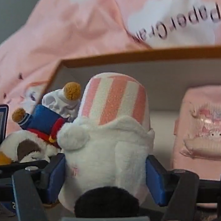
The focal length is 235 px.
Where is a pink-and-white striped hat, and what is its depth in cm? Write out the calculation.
Position in the image: (114, 100)
Opposite edges: (82, 95), (147, 104)
Apparent span = √((147 - 82)² + (104 - 95)²) = 66 px
True span ≈ 4.4 cm
Depth = focal length · true span / apparent span = 235 · 4.4 / 66 = 15.7 cm
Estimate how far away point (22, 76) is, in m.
0.451
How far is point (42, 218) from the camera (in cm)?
6.1
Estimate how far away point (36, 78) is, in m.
0.411
